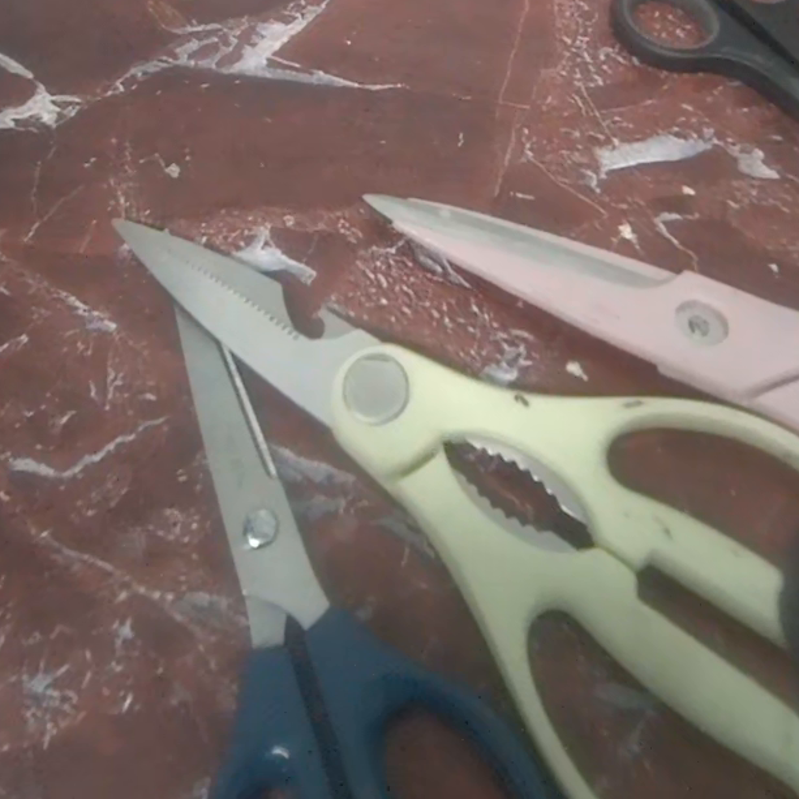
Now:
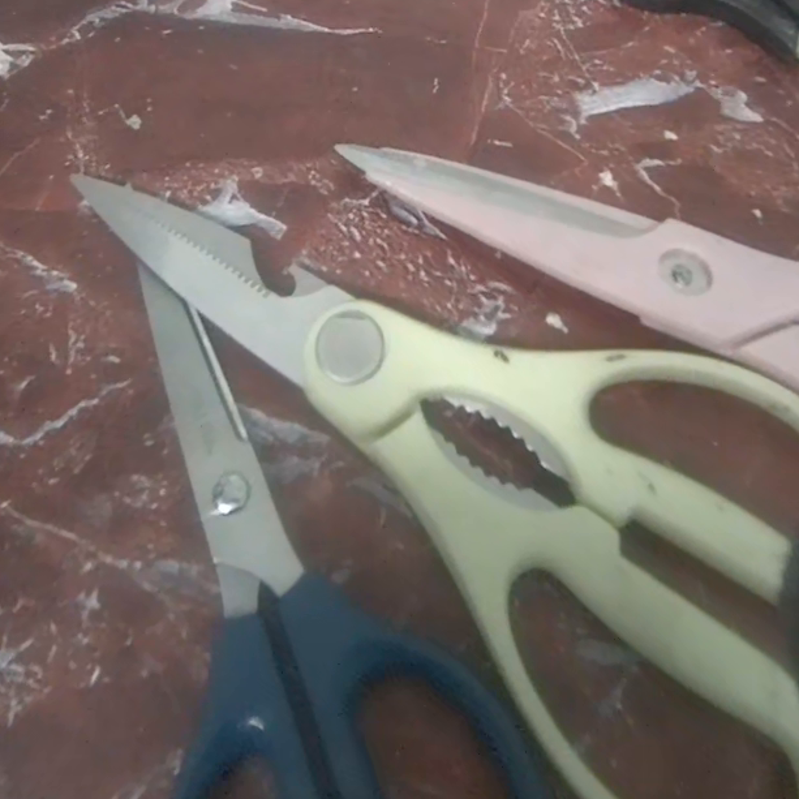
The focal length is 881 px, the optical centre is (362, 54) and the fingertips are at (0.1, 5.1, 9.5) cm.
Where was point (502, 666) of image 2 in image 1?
[520, 703]
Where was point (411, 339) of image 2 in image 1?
[435, 382]
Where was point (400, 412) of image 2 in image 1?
[424, 453]
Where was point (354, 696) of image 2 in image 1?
[377, 729]
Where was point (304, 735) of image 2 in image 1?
[328, 766]
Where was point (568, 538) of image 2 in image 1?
[586, 580]
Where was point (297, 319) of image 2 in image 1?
[325, 361]
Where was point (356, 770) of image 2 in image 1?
out of view
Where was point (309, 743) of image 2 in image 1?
[333, 774]
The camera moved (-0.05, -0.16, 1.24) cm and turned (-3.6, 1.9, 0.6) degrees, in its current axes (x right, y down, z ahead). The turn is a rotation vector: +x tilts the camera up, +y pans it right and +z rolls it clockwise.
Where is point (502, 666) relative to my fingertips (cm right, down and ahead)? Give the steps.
Match in image 1: (520, 703)
Lens distortion: small
Corrected for the turn = (520, 703) rotated by (3.6, -1.9, -0.6) degrees = (490, 617)
Disparity in y = 617 − 666 = -49 px
Pixels from centre = 617 − 54 = 563 px
Depth = (focal length × move down − pixels from centre × move ahead) / disparity = (881 × (-0.16) − 563 × 1.24) / (-49) = (-140.96 − 698.12) / (-49) = -839.08 / (-49) = 17.1 cm
Right of the camera ≈ 2.7 cm
Down from the camera ≈ 11.1 cm
Offset = (right, down, depth) − fingertips = (2.7, 11.1, 17.1) − (0.1, 5.1, 9.5) = (2.6, 6.0, 7.6) cm
Between the fingers? no
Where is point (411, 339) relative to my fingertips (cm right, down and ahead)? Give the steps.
Match in image 1: (435, 382)
Lens distortion: small, but non-square pixels can throw off triangulation
Estimated depth ≈ 19.8 cm
Right of the camera ≈ 1.1 cm
Down from the camera ≈ 6.0 cm
Offset = (right, down, depth) − fingertips = (1.1, 6.0, 19.8) − (0.1, 5.1, 9.5) = (1.0, 0.9, 10.3) cm
Between the fingers? no
